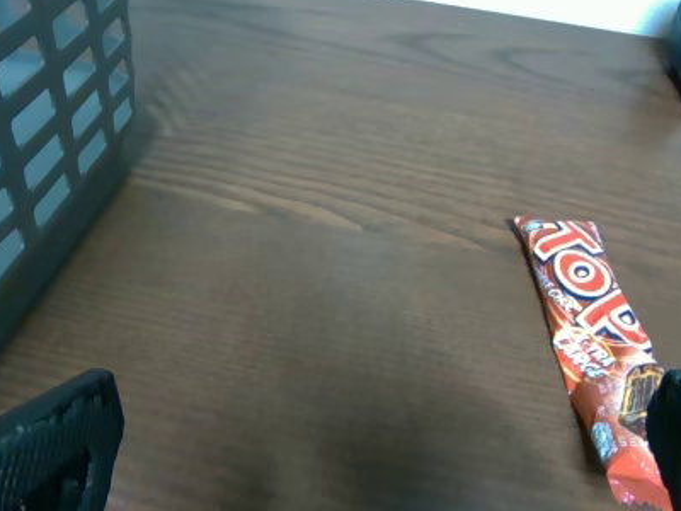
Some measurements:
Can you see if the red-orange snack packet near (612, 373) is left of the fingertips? No
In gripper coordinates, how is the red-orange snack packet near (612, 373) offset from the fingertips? Right 4.1 inches, down 4.0 inches and forward 4.6 inches
